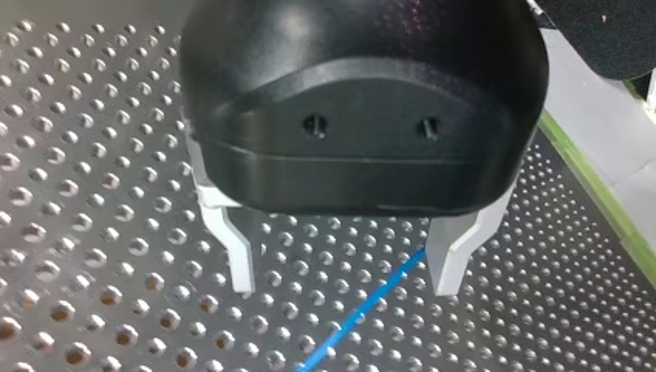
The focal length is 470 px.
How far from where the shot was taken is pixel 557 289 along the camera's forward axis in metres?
0.459

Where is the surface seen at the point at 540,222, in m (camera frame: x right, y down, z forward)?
(0.218, 0.023, 0.497)

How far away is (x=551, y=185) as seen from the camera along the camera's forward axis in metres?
0.542

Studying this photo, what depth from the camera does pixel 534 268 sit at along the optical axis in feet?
1.493

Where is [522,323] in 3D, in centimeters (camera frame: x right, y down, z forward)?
(16.4, 10.6, 41.1)

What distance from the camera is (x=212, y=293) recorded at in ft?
0.925

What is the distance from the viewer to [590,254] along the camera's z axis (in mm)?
511

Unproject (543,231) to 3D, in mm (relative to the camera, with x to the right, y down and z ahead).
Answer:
(219, 32, 492)

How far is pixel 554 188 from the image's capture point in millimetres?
540

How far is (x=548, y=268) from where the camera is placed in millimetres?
466

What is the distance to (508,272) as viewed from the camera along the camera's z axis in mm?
434

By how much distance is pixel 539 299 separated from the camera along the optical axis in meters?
0.437
